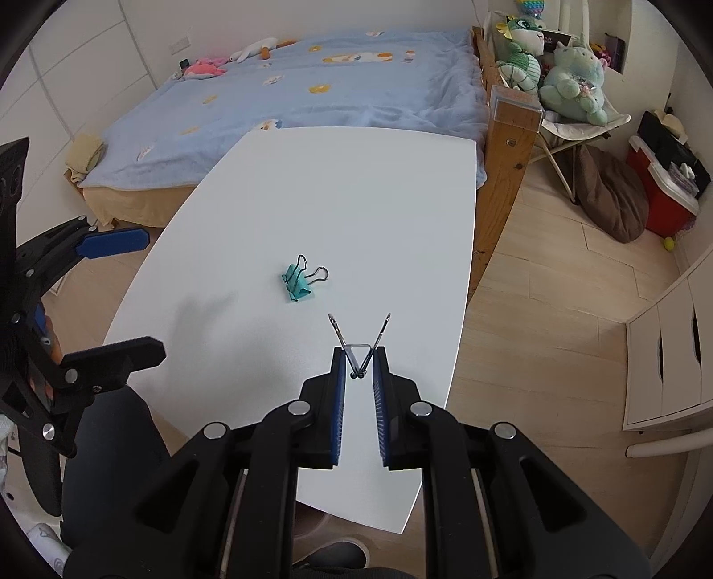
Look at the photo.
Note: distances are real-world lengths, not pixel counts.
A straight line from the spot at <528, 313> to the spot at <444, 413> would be 729 millimetres long.
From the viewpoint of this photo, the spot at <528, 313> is 650 millimetres away.
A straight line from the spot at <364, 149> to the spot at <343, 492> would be 326 millimetres long.
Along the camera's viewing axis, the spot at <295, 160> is 298 millimetres out.
